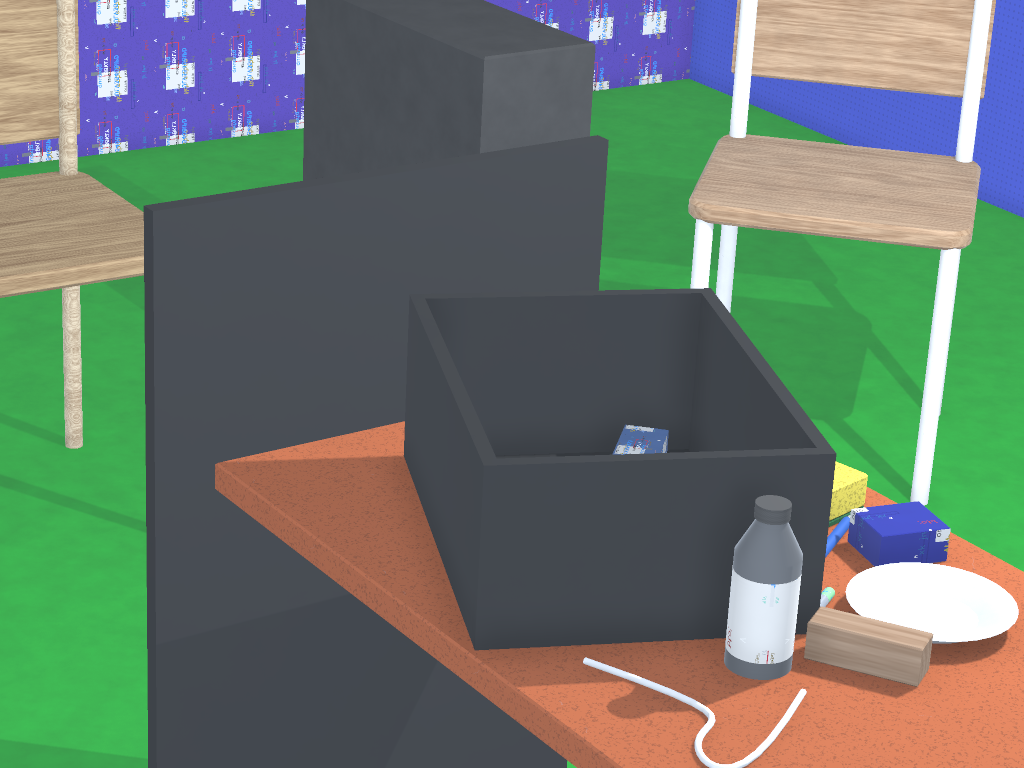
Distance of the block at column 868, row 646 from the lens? 2.04 m.
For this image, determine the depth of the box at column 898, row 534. 2.22 m.
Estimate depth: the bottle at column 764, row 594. 2.00 m.
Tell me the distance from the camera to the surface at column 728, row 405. 2.31 m.
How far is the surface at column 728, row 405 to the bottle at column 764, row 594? 0.35 m.
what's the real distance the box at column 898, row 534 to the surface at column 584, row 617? 0.34 m.
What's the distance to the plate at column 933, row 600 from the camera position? 2.17 m.
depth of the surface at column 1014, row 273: 4.97 m.
